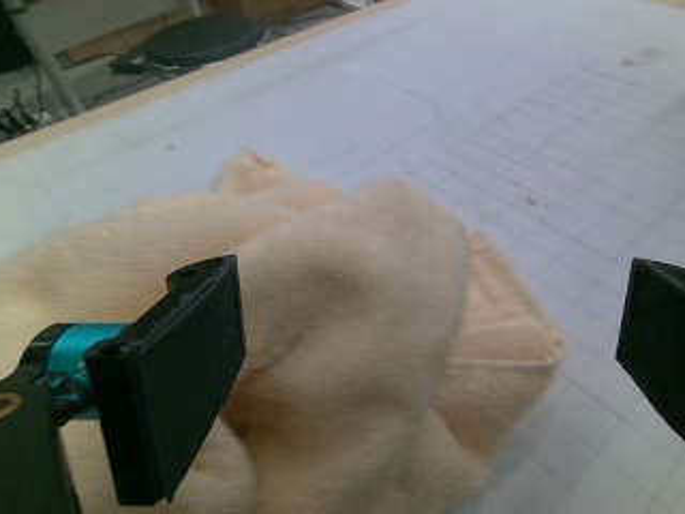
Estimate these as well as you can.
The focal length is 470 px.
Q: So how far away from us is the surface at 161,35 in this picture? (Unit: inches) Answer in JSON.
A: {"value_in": 49.4}
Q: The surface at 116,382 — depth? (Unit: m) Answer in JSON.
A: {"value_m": 0.062}
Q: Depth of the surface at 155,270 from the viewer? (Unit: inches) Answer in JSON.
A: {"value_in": 5.0}
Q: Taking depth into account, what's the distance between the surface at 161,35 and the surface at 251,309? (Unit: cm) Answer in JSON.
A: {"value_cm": 136.3}
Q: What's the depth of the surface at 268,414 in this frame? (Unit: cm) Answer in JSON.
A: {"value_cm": 12.8}
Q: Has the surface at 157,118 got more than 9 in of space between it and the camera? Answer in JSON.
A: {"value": true}
